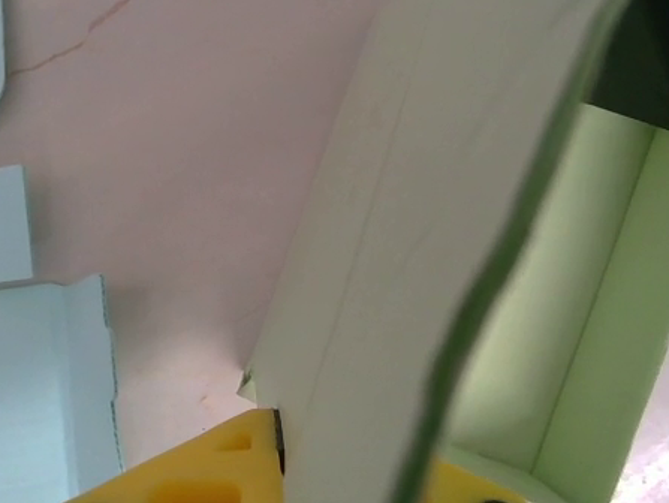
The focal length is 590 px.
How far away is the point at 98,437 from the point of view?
0.184 metres

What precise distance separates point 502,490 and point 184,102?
171 mm

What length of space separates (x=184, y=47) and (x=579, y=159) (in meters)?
0.145

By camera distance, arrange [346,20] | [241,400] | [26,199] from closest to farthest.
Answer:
[26,199] → [241,400] → [346,20]

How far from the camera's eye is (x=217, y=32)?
8.16 inches

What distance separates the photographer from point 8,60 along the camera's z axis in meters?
0.195

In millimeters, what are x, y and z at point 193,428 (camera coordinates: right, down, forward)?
(-46, 57, 190)

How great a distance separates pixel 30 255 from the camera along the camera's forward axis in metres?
0.172

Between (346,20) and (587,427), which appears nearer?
(587,427)

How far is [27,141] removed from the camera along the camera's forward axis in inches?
7.61

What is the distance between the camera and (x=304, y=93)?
20.9 cm

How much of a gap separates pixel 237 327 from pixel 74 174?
7.7cm

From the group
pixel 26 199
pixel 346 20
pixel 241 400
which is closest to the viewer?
pixel 26 199

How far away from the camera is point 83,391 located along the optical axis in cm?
18.6

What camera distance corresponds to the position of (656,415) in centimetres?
21.2

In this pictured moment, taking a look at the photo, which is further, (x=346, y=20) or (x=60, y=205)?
(x=346, y=20)

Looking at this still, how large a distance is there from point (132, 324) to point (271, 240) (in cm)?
5.4

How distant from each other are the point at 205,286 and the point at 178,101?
0.218 feet

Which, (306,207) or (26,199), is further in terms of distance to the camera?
(306,207)

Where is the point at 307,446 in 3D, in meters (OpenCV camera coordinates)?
(-0.004, 0.025, 0.076)

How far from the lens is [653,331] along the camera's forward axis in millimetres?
184

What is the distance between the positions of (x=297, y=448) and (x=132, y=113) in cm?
15.7

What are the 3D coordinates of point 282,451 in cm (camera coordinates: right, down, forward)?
(-0.7, 2.6, 7.8)
